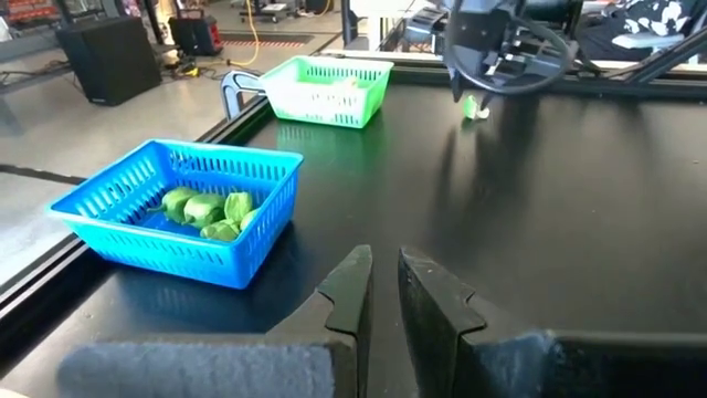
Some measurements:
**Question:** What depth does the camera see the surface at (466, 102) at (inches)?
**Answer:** 18.3 in

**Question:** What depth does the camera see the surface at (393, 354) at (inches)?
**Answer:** 8.3 in

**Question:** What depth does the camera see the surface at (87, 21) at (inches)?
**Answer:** 114.8 in

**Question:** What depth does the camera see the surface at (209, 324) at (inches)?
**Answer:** 9.1 in

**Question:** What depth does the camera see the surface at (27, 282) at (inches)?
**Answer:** 9.5 in

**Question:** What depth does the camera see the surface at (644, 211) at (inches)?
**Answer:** 12.2 in

